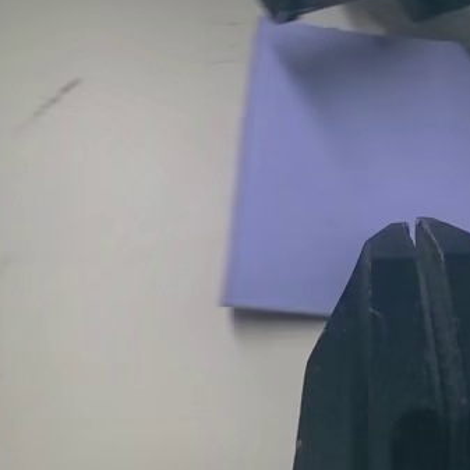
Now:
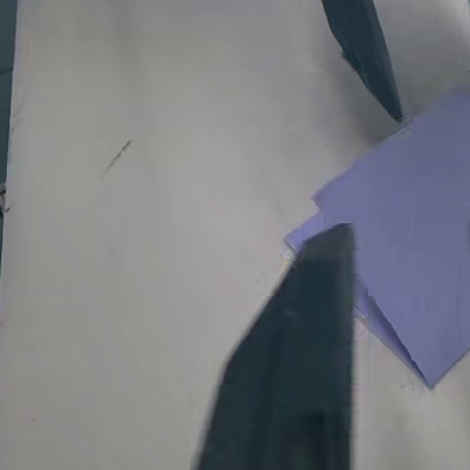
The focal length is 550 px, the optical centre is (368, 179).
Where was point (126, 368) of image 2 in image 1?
out of view
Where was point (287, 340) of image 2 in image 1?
on the gripper
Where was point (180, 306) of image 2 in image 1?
out of view
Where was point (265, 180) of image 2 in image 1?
out of view
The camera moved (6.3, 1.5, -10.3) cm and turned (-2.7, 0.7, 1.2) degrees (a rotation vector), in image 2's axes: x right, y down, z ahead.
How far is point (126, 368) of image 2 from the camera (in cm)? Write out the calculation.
In image 1: out of view, so can't triangulate
Estimated depth ≈ 17.1 cm
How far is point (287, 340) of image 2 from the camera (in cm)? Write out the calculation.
In image 1: it moves with the camera, so can't triangulate
Estimated depth ≈ 6.9 cm
